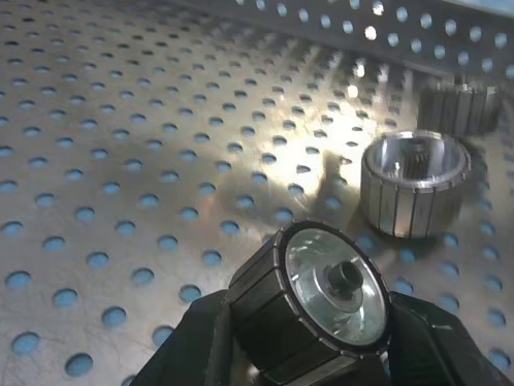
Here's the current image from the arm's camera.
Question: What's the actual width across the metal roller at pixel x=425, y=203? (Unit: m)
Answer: Approximately 0.04 m

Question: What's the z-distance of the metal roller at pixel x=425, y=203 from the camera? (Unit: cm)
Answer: Approximately 14 cm

